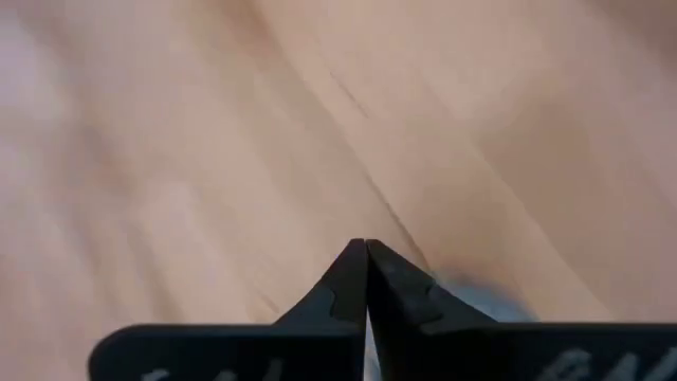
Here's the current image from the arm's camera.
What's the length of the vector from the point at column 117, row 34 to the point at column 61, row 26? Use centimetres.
5.0 centimetres
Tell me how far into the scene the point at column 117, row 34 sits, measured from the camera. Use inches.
8.2 inches
